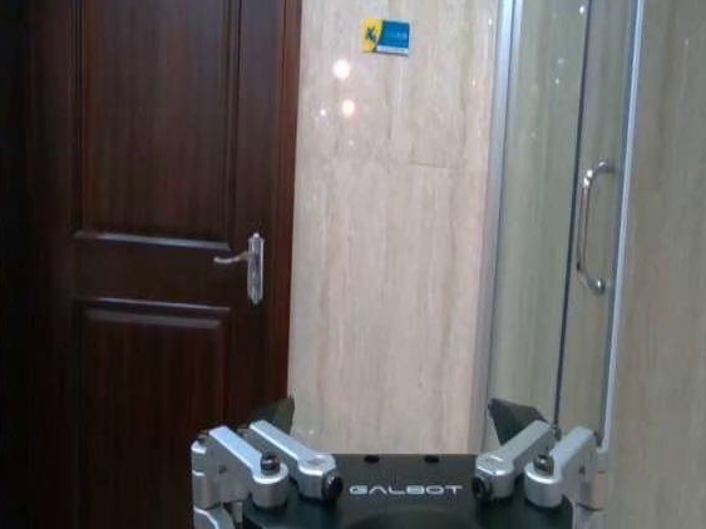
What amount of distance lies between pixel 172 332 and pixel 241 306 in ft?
0.69

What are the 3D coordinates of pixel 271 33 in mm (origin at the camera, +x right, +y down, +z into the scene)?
(-227, -489, 1172)

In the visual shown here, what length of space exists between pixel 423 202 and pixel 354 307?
28.4 cm

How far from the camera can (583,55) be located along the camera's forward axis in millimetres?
744

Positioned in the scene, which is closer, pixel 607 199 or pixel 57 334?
pixel 607 199

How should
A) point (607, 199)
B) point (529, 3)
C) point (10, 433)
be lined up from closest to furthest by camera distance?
point (607, 199) < point (529, 3) < point (10, 433)

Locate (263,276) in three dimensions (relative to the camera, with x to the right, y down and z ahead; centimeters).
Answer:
(-25.7, 2.6, 120.4)

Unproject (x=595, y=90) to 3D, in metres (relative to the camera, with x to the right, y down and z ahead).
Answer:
(0.424, -0.228, 0.696)

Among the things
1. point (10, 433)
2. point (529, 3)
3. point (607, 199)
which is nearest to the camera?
point (607, 199)

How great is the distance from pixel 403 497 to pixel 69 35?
1.42 m

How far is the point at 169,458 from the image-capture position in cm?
124.8

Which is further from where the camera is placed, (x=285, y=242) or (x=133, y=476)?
(x=133, y=476)

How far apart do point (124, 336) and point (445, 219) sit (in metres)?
0.96

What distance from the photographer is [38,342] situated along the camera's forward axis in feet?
3.99

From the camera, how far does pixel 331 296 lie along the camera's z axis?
111.2 centimetres

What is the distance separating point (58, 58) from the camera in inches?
46.40

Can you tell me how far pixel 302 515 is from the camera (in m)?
0.12

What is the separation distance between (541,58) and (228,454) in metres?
1.12

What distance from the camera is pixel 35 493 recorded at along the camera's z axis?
1244mm

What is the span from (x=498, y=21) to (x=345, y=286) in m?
0.67

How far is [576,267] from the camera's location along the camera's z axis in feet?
2.31

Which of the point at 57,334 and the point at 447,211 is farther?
the point at 57,334

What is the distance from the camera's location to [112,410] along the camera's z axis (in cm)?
123.6
